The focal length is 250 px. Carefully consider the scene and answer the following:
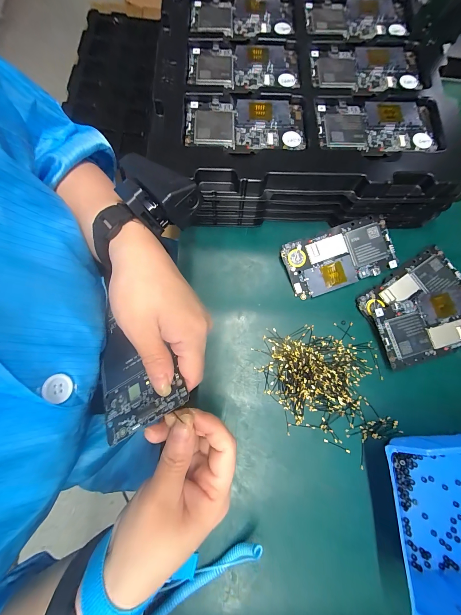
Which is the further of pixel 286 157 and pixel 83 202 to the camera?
pixel 286 157

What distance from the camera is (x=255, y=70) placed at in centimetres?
28.3

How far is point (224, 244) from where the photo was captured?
0.296 metres

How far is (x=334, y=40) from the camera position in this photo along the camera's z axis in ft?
0.964

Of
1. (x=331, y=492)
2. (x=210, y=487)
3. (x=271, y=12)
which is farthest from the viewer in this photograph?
(x=271, y=12)

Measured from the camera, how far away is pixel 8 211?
0.517 ft

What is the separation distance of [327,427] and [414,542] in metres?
0.119

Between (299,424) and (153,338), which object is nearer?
(153,338)

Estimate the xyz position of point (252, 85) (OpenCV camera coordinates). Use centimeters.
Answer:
(2.5, -25.2, 27.9)

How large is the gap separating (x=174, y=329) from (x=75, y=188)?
6.35 inches

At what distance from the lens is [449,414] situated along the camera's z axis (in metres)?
0.253

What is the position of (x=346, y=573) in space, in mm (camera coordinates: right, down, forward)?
(103, 236, 218)

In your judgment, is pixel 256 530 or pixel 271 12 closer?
pixel 256 530

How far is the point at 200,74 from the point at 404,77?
23.6 centimetres

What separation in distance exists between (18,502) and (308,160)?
353mm

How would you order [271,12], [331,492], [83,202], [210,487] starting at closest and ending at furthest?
[210,487] < [83,202] < [331,492] < [271,12]

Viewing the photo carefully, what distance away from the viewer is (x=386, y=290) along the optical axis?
0.278 m

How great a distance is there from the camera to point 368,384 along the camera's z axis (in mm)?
259

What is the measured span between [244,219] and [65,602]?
33.4 cm

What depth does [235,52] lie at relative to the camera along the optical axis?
0.952ft

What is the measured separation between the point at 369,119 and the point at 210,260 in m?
0.232

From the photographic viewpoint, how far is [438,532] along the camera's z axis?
22.5 cm

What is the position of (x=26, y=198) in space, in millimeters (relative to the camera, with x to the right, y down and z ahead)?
(-135, -72, 163)
